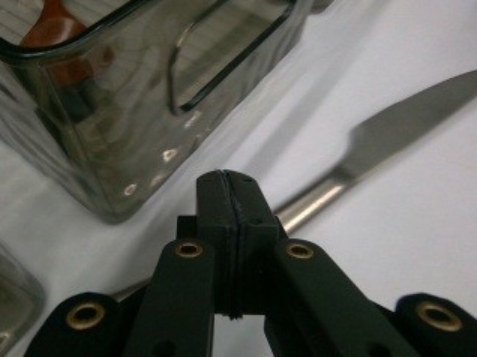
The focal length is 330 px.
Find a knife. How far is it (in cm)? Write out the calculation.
Location: (404, 122)
Edge pixels: (375, 115), (400, 149)
Size in pixels = √((400 - 375)² + (149 - 115)²) = 42 px
Real size ≈ 1.9 cm
Depth = focal length × real size / size in pixels = 330 × 1.9 / 42 = 14.9 cm
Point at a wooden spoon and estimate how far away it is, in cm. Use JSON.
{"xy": [56, 27], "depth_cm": 16.3}
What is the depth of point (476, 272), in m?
0.116
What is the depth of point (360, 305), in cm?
5.3
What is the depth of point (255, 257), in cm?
7.4
